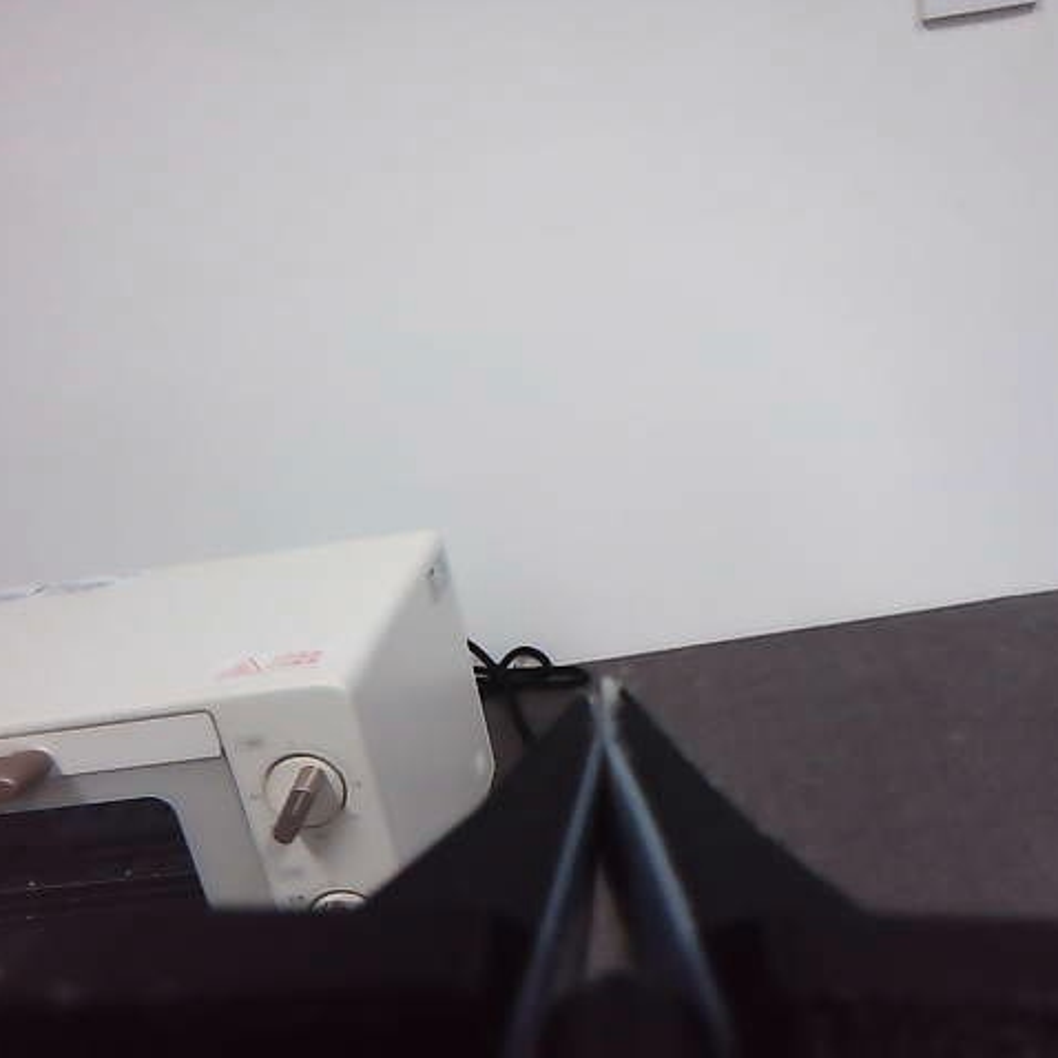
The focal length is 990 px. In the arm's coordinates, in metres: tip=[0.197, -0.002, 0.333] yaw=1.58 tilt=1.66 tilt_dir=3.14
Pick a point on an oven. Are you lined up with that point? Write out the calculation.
Oven: at (175, 704)
Where the gripper would land, going straight down: below the image
Offset right in the image ≈ -0.206 m
Offset up in the image ≈ 0.284 m
Image right, in the arm's axes = (cos(yaw), sin(yaw)) = (cos(1.58), sin(1.58)) = (-0.009, 1.000)
Image up, in the arm's axes = (-sin(yaw), cos(yaw)) = (-1.000, -0.009)
Move = offset right * image right + offset up * image up = -0.206 * (-0.009, 1.000) + 0.284 * (-1.000, -0.009) = (-0.282, -0.209) m
New position = tip + move = (0.197, -0.002) + (-0.282, -0.209) = (-0.085, -0.211) m
Length of the move = sqrt((-0.282)^2 + (-0.209)^2) = 0.351 m
Lined up (within 0.02 m)? 0.351 >= 0.02, so no
